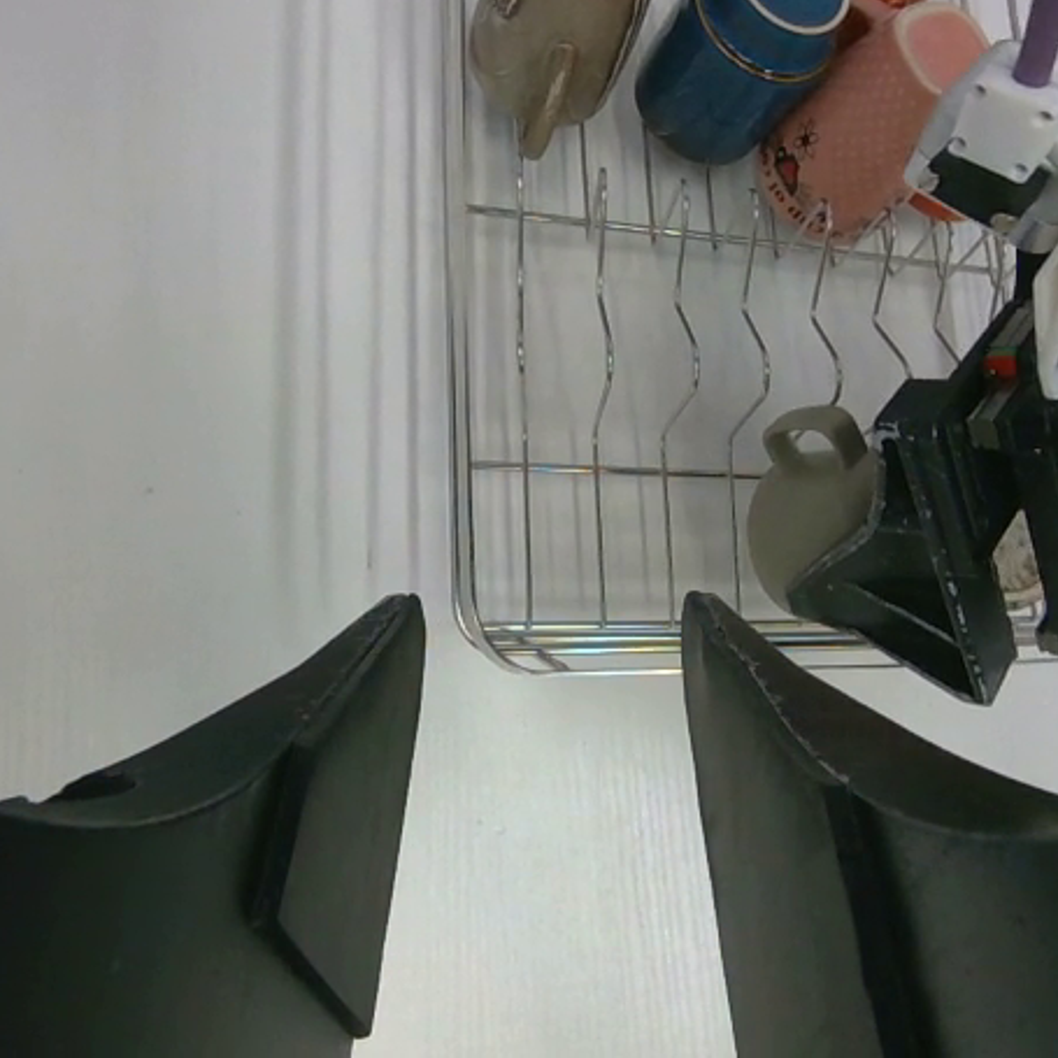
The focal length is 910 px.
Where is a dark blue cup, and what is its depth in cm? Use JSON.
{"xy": [747, 40], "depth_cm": 34.1}
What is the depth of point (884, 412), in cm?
22.7
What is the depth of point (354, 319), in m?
0.37
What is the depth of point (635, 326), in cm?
40.5
